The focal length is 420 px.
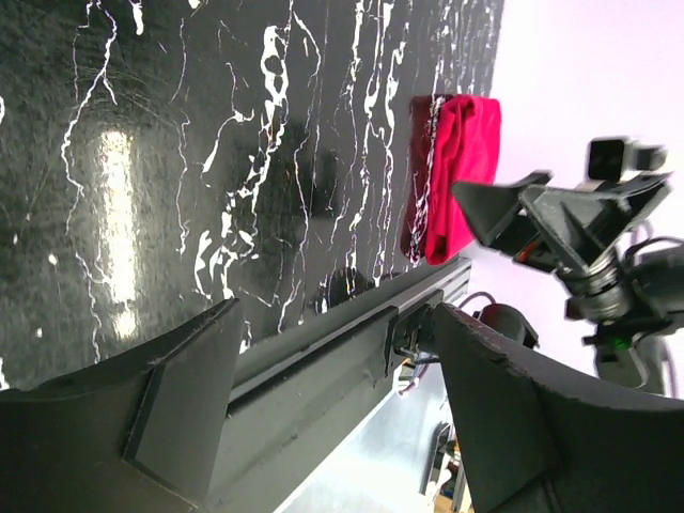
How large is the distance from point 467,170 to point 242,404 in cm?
42.0

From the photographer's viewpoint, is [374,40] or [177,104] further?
[374,40]

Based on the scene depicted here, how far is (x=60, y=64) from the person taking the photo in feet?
0.502

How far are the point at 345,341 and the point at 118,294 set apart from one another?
0.253m

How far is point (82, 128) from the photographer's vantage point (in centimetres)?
16.4

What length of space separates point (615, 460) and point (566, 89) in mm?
796

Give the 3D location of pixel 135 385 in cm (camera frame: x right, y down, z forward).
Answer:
(-3.8, 2.3, 7.6)

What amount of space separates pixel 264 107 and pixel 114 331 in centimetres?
15.0

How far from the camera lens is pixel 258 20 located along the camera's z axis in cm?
23.2

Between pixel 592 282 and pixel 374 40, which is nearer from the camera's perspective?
pixel 374 40

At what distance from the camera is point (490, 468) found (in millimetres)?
98

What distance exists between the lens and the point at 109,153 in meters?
0.175

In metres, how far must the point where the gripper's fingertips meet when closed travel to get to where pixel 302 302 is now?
0.185

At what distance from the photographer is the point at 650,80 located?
645mm

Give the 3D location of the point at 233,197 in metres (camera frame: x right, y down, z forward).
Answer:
(-0.064, -0.037, 0.243)

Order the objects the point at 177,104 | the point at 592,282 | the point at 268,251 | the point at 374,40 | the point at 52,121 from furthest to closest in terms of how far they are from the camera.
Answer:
the point at 592,282 → the point at 374,40 → the point at 268,251 → the point at 177,104 → the point at 52,121

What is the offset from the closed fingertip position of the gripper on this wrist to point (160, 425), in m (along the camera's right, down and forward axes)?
(-0.036, 0.015, -0.064)

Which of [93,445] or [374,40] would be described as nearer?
[93,445]

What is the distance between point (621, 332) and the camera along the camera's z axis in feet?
1.318

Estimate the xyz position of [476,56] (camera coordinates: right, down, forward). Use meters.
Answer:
(0.192, -0.296, 0.599)

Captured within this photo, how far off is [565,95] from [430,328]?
47.9 cm

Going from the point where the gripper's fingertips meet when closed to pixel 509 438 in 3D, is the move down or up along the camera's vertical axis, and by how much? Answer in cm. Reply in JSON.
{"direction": "down", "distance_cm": 1.9}

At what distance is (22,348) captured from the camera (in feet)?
0.530

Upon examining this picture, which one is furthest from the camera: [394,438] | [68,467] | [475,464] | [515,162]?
[515,162]

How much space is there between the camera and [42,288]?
163 mm

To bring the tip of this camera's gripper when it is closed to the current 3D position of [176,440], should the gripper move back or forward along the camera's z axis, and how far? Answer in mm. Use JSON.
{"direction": "back", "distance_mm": 55}

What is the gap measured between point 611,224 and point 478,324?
26.9cm
